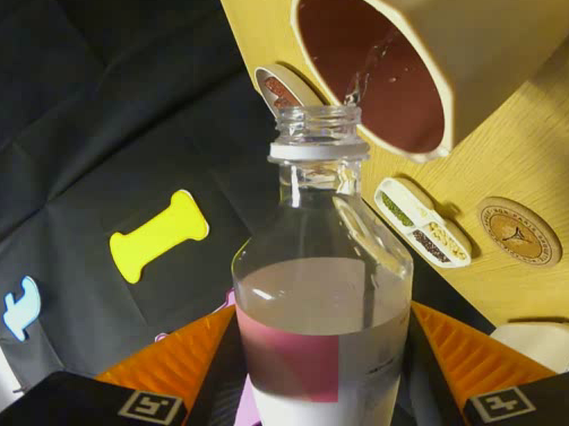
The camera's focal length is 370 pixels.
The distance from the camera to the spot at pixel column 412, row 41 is 7.7 cm.
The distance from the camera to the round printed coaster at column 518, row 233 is 26.4 cm.
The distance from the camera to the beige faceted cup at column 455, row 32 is 7.7 cm.
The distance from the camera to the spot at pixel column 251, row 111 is 96.1 cm.
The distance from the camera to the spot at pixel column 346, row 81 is 14.6 cm.
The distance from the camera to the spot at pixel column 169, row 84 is 98.2 cm.
